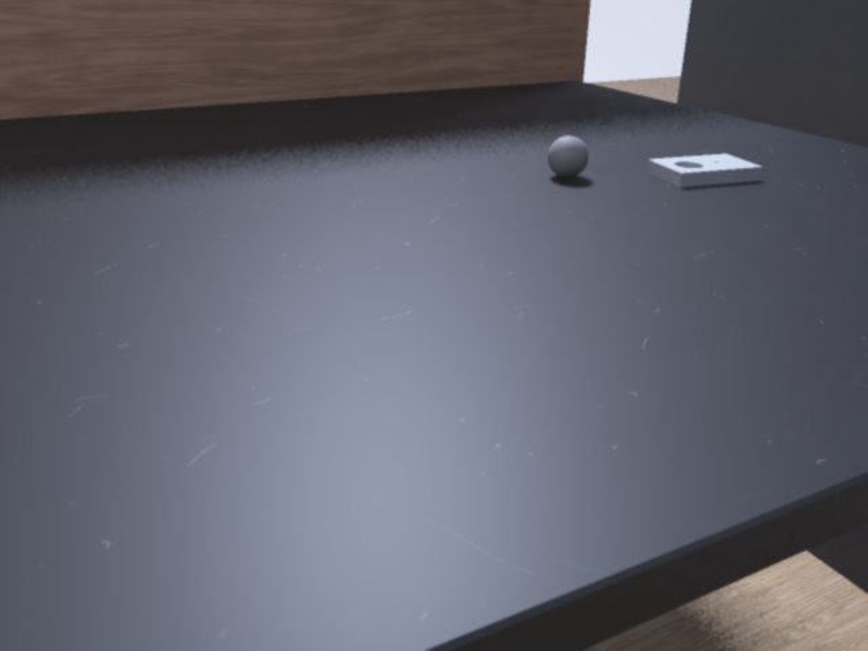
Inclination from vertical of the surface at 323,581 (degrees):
90°
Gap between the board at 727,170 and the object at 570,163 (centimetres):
6.5 centimetres
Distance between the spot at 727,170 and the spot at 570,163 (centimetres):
14.6 centimetres
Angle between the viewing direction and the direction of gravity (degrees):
65°
